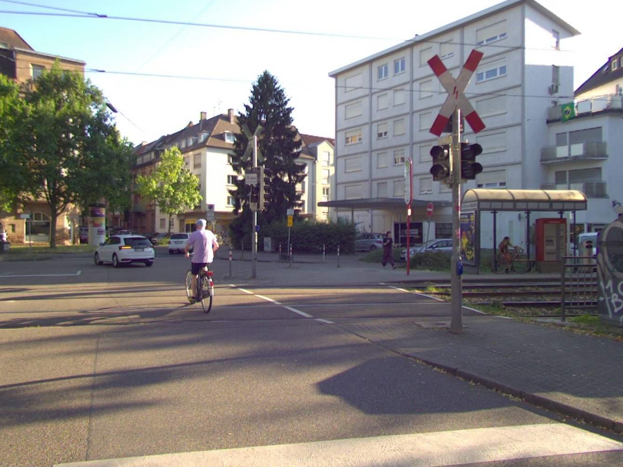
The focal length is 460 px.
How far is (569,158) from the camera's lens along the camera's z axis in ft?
118

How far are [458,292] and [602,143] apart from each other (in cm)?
3018

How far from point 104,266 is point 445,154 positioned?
30.8 metres

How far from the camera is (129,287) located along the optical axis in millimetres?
12297

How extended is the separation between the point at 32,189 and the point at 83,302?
3426cm

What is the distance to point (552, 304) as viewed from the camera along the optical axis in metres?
10.9

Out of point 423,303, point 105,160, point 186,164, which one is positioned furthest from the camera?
point 186,164

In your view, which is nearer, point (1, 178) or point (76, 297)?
point (76, 297)

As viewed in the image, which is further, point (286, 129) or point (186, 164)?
point (186, 164)

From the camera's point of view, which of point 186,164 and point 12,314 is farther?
point 186,164

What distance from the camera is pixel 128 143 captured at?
2853 inches

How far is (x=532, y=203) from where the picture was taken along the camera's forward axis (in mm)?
16466

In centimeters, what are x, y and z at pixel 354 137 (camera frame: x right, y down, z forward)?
(461, -1019, 5033)

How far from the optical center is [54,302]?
9352mm

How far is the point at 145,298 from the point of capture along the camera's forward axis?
1009 centimetres

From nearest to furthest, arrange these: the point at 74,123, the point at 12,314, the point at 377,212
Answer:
the point at 12,314 < the point at 74,123 < the point at 377,212

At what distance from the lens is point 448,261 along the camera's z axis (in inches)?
792

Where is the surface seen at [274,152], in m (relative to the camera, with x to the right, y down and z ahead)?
(-2.92, -6.23, 36.14)

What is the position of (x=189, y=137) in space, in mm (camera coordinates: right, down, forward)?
(-17056, -13020, 63467)

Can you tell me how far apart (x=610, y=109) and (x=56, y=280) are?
3760 centimetres

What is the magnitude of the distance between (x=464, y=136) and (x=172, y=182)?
36047mm

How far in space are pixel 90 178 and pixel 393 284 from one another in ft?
87.4

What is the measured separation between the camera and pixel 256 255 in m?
30.4
